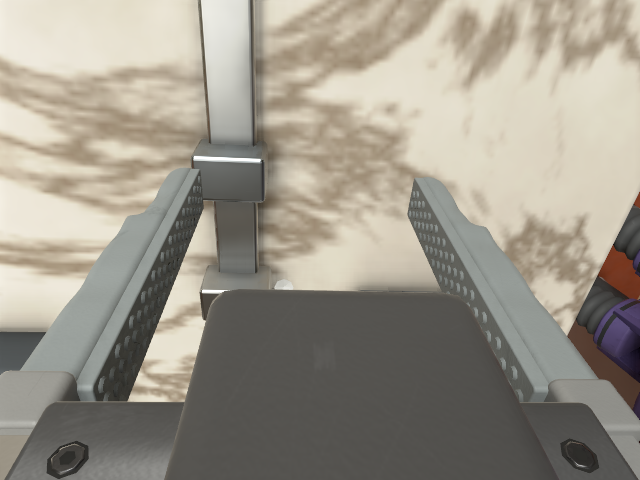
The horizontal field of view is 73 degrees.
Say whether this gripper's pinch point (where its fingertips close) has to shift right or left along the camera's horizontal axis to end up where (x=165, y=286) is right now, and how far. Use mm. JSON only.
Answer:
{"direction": "left", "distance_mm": 38}

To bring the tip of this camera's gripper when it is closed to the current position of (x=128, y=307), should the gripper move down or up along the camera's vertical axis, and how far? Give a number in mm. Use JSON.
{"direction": "down", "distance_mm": 33}

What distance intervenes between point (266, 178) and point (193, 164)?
4.7 cm

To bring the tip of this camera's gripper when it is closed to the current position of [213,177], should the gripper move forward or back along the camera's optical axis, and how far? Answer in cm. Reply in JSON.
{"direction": "forward", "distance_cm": 9.0}

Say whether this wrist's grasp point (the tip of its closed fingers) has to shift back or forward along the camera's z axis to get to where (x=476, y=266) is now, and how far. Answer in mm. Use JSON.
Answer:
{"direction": "back", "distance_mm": 52}

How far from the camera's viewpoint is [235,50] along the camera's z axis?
0.241 m

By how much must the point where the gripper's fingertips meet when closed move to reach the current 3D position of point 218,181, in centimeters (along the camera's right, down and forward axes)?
(-5.7, -1.7, 9.2)

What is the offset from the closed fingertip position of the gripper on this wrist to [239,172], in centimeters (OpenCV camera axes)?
(-4.4, -2.2, 8.9)

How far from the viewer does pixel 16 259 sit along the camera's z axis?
0.321 m

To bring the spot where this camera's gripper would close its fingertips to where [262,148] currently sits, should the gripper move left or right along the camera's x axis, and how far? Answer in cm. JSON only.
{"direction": "left", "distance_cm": 3.1}

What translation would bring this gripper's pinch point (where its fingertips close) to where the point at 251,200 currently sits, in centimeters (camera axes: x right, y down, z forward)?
(-3.8, -0.6, 10.0)

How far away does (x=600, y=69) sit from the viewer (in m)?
0.268

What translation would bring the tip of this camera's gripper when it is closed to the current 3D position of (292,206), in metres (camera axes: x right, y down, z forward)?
(-0.015, -0.006, 0.141)

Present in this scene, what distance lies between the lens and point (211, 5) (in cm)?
22.9

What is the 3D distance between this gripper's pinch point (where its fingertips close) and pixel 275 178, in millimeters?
134

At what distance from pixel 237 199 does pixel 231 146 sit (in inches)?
1.32

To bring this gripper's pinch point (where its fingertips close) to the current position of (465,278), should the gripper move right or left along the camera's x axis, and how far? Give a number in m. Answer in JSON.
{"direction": "right", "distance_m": 0.044}

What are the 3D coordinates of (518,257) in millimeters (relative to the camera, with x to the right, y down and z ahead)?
(158, 14, 342)

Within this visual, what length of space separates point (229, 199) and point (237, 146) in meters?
0.034

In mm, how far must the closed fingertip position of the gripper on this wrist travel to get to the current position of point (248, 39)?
122
